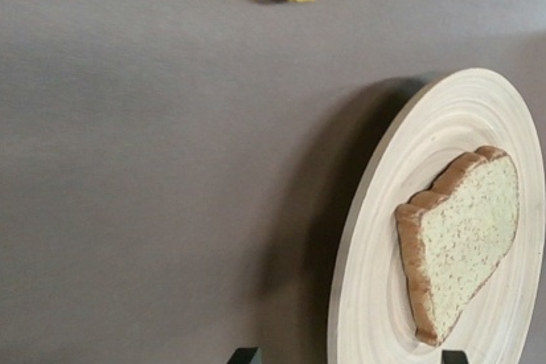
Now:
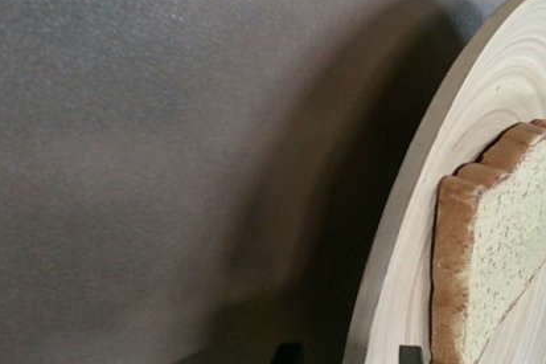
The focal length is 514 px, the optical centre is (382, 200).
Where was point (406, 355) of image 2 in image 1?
on the gripper
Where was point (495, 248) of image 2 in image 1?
[449, 246]
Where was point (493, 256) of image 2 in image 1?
[449, 252]
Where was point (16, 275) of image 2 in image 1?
[162, 293]
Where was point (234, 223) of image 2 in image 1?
[262, 254]
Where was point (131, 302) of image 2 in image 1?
[213, 302]
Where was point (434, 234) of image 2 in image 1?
[401, 243]
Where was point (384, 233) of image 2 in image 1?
[342, 252]
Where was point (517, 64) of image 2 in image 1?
[446, 119]
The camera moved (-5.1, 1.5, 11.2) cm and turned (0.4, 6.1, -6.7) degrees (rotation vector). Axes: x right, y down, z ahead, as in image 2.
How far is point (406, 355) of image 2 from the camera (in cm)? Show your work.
Match in image 1: it moves with the camera, so can't triangulate
Estimated depth ≈ 15.2 cm
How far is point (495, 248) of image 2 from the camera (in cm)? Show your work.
Match in image 1: (449, 246)
Lens distortion: small
Without the rotation = (449, 246) rotated by (-0.4, -6.1, 6.7) degrees = (388, 254)
Disparity in x = 388 - 495 = -107 px
Pixels from centre = 388 - 382 = 6 px
Depth = (focal length * move right - pixels from centre * move ahead) / disparity = (514 * (-5.1) - 6 * 11.2) / (-107) = (-2621.4 - 67.2) / (-107) = -2688.6 / (-107) = 25.1 cm
